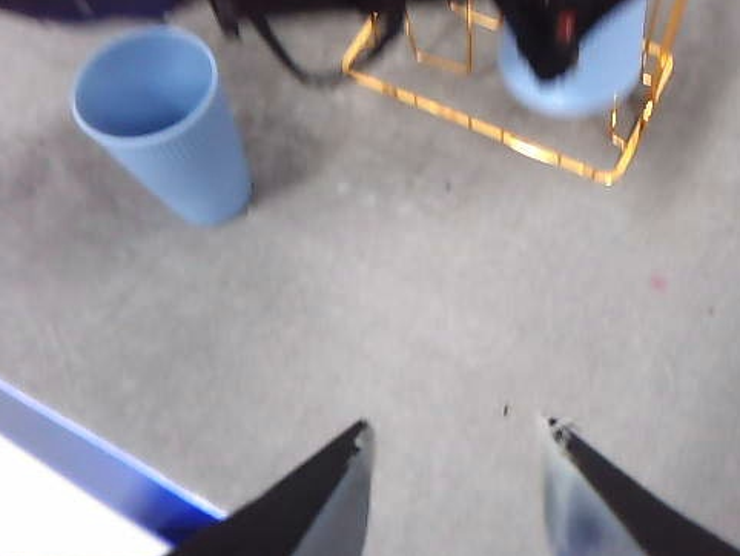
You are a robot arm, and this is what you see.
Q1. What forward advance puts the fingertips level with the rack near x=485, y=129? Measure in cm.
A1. 40.4 cm

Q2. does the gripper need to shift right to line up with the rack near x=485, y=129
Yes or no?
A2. yes

